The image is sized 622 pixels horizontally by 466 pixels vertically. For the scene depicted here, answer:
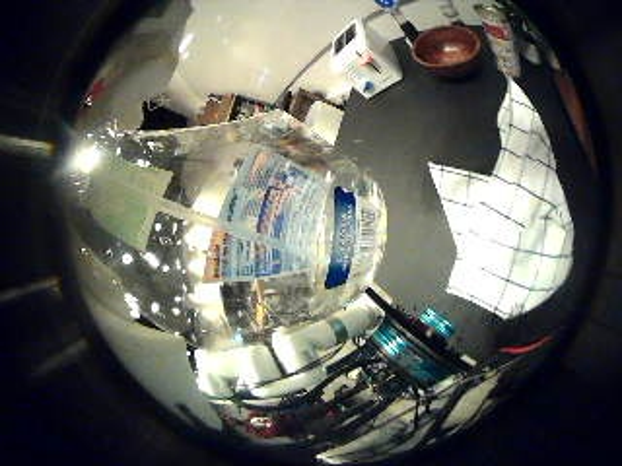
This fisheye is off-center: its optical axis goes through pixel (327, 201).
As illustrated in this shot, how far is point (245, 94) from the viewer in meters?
1.331

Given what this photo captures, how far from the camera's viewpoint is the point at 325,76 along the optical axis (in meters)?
0.877

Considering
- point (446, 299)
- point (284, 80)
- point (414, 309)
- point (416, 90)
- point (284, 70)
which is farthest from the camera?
point (284, 80)

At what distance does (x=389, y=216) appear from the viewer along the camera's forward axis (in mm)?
363

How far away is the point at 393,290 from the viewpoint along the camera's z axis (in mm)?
313

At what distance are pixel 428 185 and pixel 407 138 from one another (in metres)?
0.139

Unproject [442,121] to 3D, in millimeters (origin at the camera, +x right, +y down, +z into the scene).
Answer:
(259, -179, 265)

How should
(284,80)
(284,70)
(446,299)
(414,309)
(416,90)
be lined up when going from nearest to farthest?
(446,299) < (414,309) < (416,90) < (284,70) < (284,80)

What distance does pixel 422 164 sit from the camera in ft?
1.003

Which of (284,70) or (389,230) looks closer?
(389,230)

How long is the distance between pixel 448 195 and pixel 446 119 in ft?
0.602

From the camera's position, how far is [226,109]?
4.591 feet

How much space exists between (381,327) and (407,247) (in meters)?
0.326

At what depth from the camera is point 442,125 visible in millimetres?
266

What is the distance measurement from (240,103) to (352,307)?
2.317 meters

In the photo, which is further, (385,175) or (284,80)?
(284,80)

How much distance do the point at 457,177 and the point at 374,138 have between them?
283 millimetres

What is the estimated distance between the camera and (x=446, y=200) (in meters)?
0.241

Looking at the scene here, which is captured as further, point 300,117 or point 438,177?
point 300,117

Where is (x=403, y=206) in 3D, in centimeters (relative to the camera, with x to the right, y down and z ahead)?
(17.4, 2.3, 33.6)

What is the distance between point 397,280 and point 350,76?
1.972ft

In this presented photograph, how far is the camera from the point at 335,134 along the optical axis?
1017 mm

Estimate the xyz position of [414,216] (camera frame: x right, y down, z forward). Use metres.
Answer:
(0.191, 0.044, 0.308)
